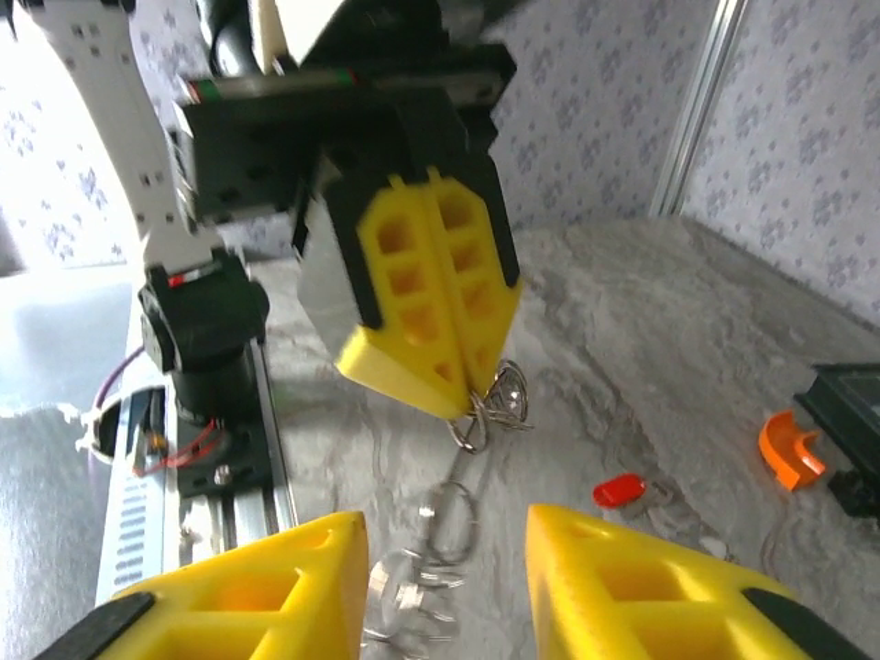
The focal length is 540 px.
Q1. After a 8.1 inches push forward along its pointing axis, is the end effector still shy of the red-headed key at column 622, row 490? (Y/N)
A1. Y

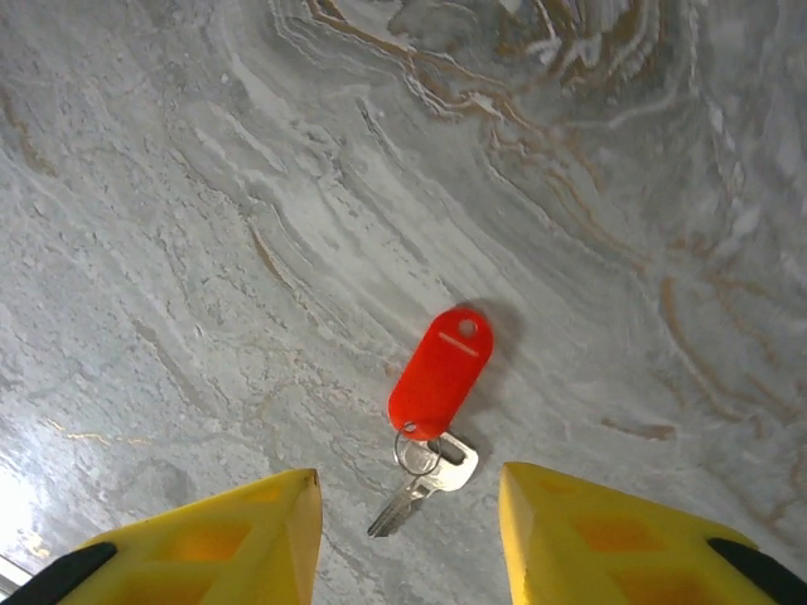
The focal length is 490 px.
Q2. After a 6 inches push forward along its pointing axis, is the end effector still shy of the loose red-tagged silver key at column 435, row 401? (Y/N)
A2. N

